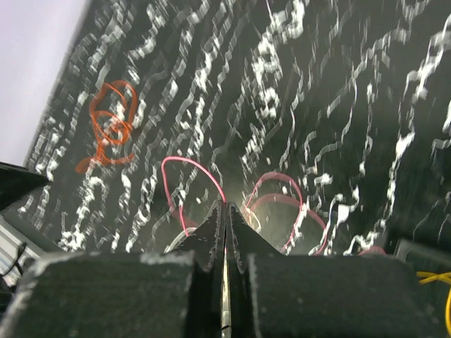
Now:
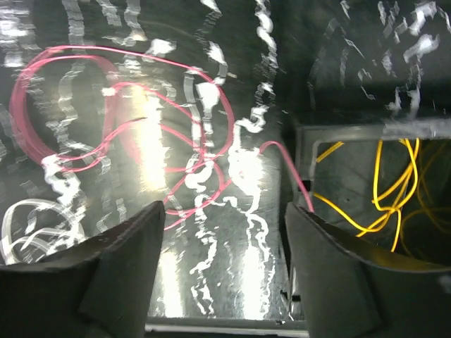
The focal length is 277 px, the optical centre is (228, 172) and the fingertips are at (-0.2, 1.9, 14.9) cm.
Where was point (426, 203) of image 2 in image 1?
out of view
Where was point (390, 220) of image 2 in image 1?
out of view
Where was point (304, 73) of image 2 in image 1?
[411, 223]
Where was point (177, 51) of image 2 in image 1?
[334, 184]
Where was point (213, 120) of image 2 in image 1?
[338, 229]
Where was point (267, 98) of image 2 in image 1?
[380, 229]
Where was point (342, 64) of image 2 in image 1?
[440, 228]
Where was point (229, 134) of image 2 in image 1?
[346, 242]
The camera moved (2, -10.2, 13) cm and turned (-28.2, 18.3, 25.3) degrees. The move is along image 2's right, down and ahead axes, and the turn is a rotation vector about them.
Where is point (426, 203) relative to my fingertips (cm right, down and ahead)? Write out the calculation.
Match in image 1: out of view, so can't triangulate
Depth by eye ~ 23.6 cm
Right of the camera ~ 17.2 cm
Down from the camera ~ 2.8 cm
Offset = (right, down, depth) - fingertips = (17.2, 2.8, 23.6) - (-0.2, 1.9, 14.9) = (17.4, 0.9, 8.7) cm
Between the fingers? no
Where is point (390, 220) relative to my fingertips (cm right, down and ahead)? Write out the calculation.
Match in image 1: out of view, so can't triangulate
Depth by eye ~ 24.6 cm
Right of the camera = (x - centre x) * depth / focal length = (390 - 228) * 24.6 / 277 = 14.4 cm
Down from the camera = (y - centre y) * depth / focal length = (220 - 172) * 24.6 / 277 = 4.3 cm
Offset = (right, down, depth) - fingertips = (14.4, 4.3, 24.6) - (-0.2, 1.9, 14.9) = (14.6, 2.4, 9.7) cm
Between the fingers? no
